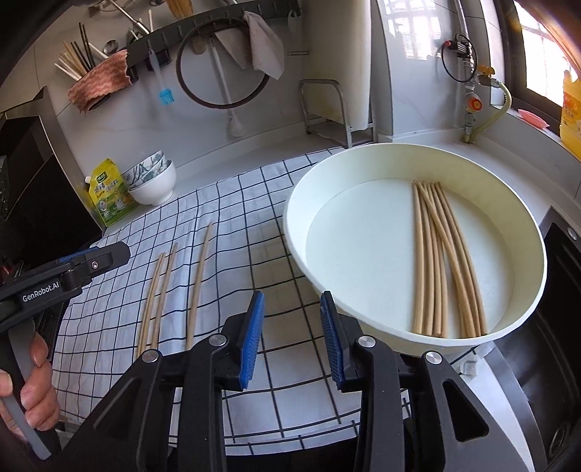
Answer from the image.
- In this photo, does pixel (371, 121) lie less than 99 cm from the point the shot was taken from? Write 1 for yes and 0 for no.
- 1
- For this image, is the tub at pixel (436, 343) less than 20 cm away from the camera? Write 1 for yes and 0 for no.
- 1
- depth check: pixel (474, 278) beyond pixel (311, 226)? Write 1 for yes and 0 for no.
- 0
